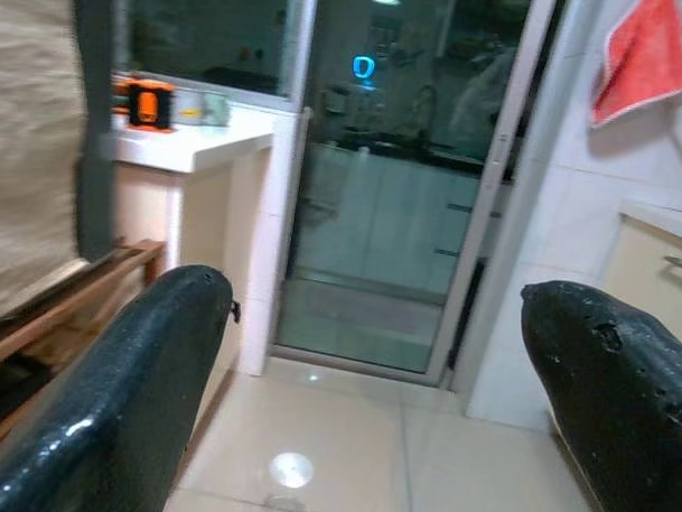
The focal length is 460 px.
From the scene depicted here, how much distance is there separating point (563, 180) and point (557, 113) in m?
0.172

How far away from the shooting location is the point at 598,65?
1050 millimetres

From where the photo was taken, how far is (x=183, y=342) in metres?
0.076

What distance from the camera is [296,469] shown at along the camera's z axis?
1.077 meters

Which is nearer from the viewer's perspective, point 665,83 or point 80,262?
point 80,262

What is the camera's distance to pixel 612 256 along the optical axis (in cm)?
117.0

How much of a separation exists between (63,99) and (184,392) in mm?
491

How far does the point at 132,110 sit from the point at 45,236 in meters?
0.396

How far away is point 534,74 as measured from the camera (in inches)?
47.10

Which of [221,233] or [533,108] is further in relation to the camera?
[533,108]

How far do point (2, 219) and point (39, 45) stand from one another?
0.537 ft

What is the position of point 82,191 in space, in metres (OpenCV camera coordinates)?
(-0.302, -0.076, 0.526)

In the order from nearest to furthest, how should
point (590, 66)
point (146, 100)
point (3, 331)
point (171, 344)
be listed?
1. point (171, 344)
2. point (3, 331)
3. point (146, 100)
4. point (590, 66)

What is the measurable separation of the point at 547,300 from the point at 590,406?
0.072 ft

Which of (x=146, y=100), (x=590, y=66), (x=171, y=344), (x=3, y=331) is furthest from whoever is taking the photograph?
(x=590, y=66)

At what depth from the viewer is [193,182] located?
756mm

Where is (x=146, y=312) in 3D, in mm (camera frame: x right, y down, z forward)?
(-31, 9, 72)

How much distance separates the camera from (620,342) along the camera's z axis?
0.071 meters

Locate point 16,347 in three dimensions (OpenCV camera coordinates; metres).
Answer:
(-0.326, 0.092, 0.453)

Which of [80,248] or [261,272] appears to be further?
[261,272]

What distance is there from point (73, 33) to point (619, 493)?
0.568 m

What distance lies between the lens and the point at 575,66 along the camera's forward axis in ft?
3.572

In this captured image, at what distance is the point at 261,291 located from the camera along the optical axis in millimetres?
1265
